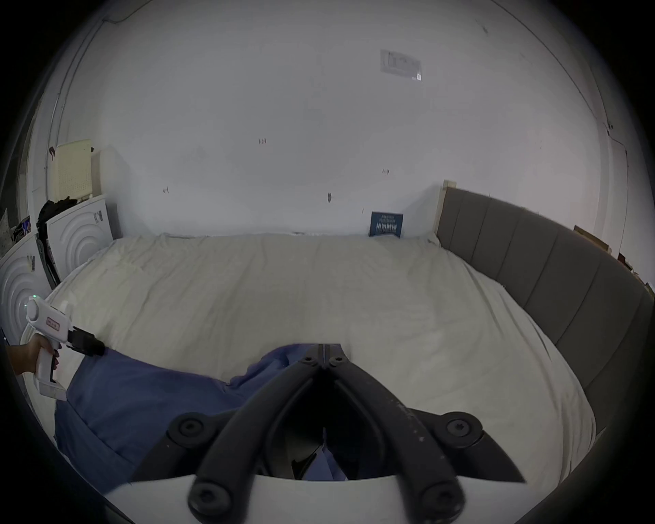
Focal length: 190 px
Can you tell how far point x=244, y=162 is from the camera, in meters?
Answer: 0.825 meters.
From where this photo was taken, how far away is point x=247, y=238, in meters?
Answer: 0.839 meters.
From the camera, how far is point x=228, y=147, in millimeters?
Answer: 781 millimeters.
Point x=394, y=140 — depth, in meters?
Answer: 0.803 meters.
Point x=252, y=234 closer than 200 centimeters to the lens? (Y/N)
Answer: Y.
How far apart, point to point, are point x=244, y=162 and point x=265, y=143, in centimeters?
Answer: 14.3 centimeters.
